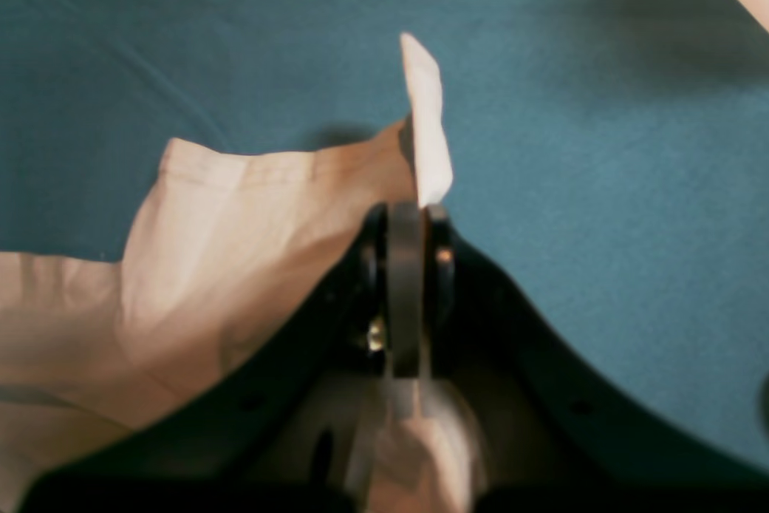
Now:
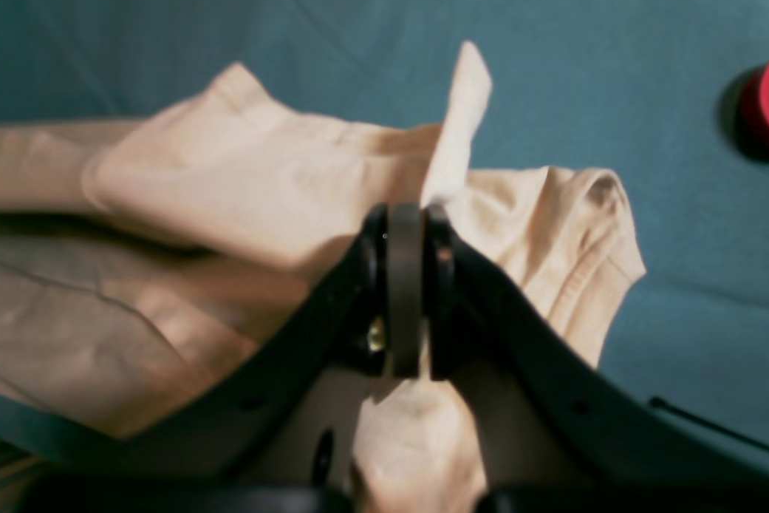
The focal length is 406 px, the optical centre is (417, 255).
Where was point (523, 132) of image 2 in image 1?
hidden
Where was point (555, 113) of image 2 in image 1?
hidden
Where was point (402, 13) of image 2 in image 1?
hidden
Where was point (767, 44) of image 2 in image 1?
out of view
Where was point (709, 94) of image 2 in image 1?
[759, 381]
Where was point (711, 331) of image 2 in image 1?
out of view
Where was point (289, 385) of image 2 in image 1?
on the gripper
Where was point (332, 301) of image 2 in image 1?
on the gripper
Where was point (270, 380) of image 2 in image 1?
on the gripper
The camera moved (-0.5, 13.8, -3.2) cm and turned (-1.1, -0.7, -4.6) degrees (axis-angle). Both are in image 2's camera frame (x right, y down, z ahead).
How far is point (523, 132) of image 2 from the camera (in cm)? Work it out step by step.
In image 1: hidden, so can't triangulate
Estimated depth ≈ 20.4 cm
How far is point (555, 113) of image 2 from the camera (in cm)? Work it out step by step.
In image 1: hidden, so can't triangulate
Estimated depth ≈ 20.3 cm
